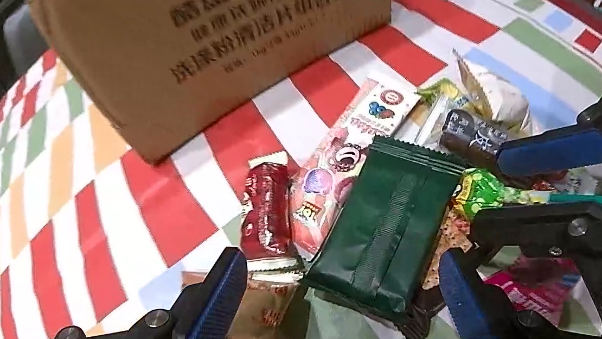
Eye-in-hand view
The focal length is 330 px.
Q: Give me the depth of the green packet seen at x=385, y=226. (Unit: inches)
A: 5.9 inches
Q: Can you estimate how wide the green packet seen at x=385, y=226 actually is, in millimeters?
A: 45 millimeters
